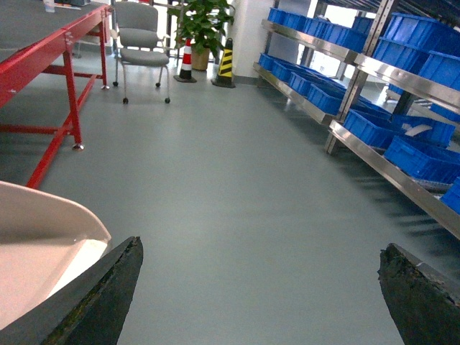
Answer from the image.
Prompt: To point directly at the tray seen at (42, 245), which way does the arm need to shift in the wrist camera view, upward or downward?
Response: Down

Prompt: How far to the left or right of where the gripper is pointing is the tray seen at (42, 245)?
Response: 16.8 cm to the left

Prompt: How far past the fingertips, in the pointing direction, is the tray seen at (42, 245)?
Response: 9.6 cm

